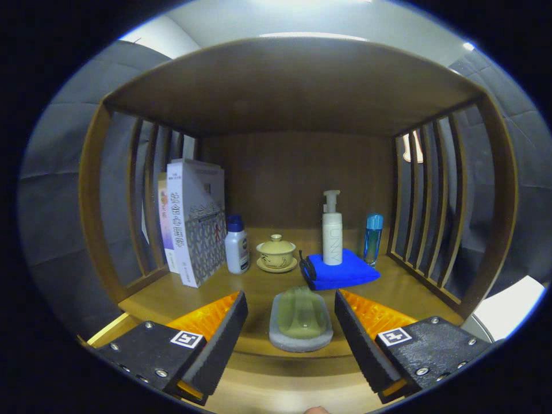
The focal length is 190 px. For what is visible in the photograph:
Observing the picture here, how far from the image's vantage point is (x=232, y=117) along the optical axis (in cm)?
34.5

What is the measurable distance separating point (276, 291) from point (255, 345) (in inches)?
5.38

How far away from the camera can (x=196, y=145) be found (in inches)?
18.17

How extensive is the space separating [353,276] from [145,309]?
0.37 m

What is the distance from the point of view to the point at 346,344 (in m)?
0.15

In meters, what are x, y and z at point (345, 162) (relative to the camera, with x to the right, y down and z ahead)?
(0.174, -0.131, 0.442)

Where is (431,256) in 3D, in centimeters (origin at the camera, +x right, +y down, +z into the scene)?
(27.8, 10.0, 24.1)

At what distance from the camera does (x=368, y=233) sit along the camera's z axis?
1.185 feet

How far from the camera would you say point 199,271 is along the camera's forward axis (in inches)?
12.05

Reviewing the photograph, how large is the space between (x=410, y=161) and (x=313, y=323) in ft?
1.30

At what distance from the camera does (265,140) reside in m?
0.46

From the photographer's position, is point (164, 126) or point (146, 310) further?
point (164, 126)

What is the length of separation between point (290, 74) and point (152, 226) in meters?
0.38

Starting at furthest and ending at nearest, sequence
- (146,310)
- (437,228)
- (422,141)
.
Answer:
1. (422,141)
2. (437,228)
3. (146,310)

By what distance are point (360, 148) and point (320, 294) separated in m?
0.40

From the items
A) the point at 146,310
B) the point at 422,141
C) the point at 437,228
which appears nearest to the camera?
the point at 146,310

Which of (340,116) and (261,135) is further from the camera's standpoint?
(261,135)

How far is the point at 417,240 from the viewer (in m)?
0.31

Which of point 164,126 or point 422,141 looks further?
point 164,126

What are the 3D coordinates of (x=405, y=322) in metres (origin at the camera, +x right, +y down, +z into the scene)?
(0.072, 0.075, 0.067)

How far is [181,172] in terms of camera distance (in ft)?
0.88

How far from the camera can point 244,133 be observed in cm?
45.5

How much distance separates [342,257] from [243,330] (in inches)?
11.58
